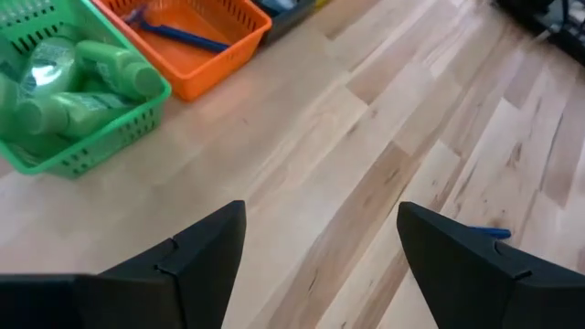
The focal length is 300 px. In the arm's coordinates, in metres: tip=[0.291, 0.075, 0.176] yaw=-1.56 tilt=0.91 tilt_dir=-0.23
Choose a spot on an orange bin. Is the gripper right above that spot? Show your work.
Orange bin: at (230, 22)
Where the gripper would land: (248, 285)
Offset right in the image ≈ -0.048 m
Offset up in the image ≈ 0.258 m
Image right, in the arm's axes = (cos(yaw), sin(yaw)) = (cos(-1.56), sin(-1.56)) = (0.011, -1.000)
Image up, in the arm's axes = (-sin(yaw), cos(yaw)) = (1.000, 0.011)
Move = offset right × image right + offset up × image up = -0.048 × (0.011, -1.000) + 0.258 × (1.000, 0.011) = (0.257, 0.051) m
Target = tip + move = (0.291, 0.075) + (0.257, 0.051) = (0.548, 0.126) m
Distance to move = √(0.257² + 0.051²) = 0.262 m
Lined up (within 0.02 m)? 0.262 ≥ 0.02, so no
